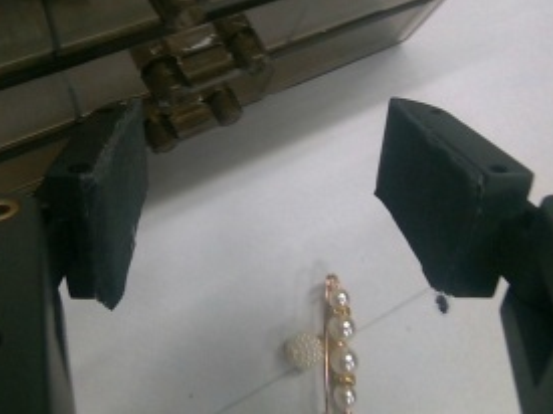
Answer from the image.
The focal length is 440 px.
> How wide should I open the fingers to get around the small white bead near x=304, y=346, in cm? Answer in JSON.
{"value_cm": 1.2}
